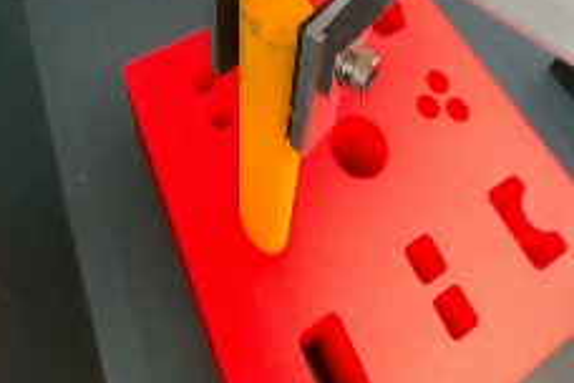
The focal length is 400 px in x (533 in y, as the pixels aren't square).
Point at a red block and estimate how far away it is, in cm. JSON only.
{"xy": [414, 288], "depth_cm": 21.0}
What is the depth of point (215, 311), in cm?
20.0
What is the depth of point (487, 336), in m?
0.201
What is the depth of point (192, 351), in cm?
23.9
